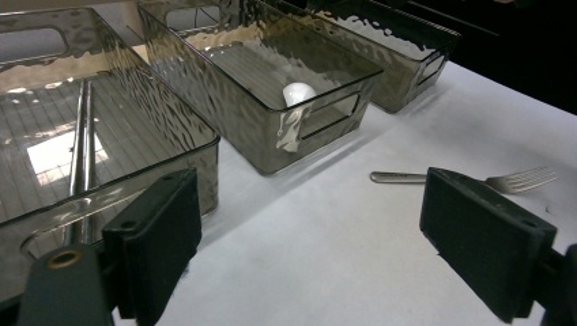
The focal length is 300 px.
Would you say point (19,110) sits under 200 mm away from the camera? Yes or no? no
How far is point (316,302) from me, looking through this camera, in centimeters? ~20.5 cm
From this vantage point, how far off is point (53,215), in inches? ~5.8 in
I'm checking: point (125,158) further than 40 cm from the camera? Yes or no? no
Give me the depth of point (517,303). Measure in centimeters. ~6.5 cm
